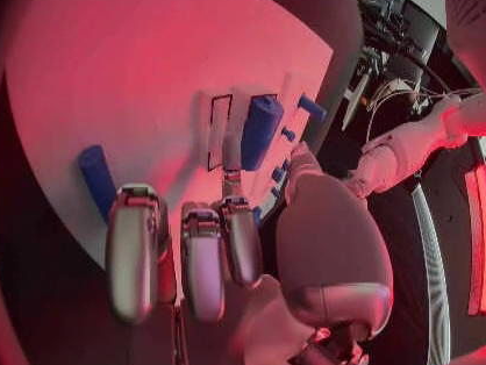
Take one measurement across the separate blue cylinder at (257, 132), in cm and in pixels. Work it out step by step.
True size ~ 2.6 cm
Edges: (244, 128), (272, 137)
Size in the image = sqrt((272 - 244)**2 + (137 - 128)**2) = 29 px
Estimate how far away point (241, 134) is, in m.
0.139
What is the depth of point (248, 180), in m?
0.235
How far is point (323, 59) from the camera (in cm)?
23.0
